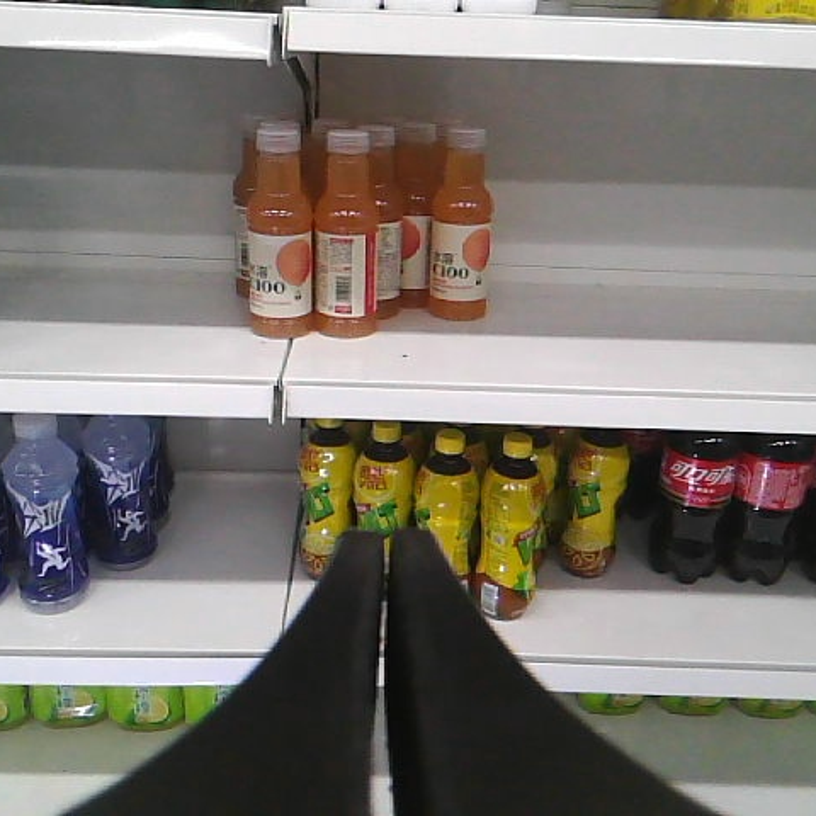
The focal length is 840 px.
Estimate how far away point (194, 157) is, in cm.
100.3
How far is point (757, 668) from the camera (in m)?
0.862
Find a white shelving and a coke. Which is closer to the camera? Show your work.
White shelving: pixel (311, 29), depth ≈ 62.0 cm
Coke: pixel (701, 458), depth ≈ 92.4 cm
Depths: 62.0 < 92.4
Closer: white shelving
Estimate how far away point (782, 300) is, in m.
1.019
